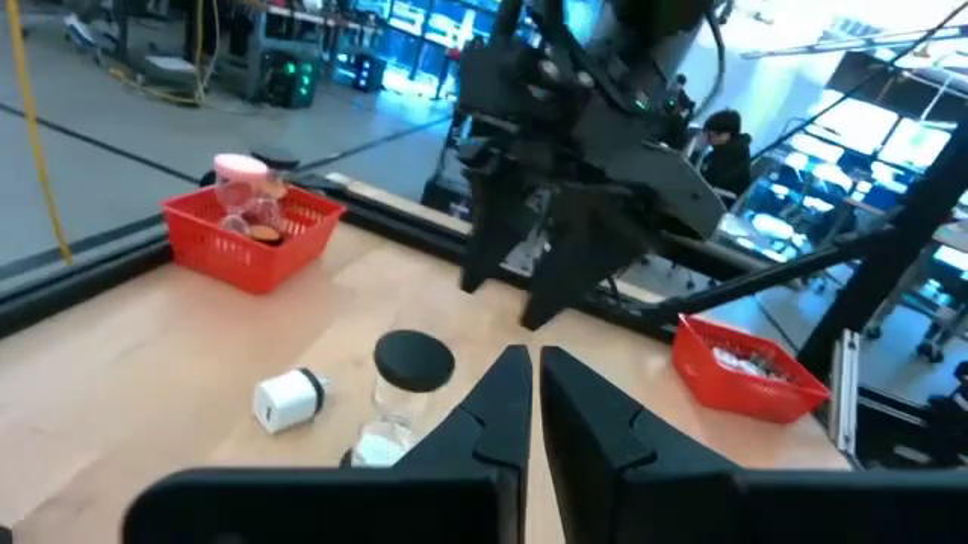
When resizing the outline of the white charger near 288,399 to match the basket near 767,399, would a scale factor below 1 be an error? Yes
Where would the white charger near 288,399 land, bottom or top, once the image is given a quarter-turn counterclockwise? Bottom
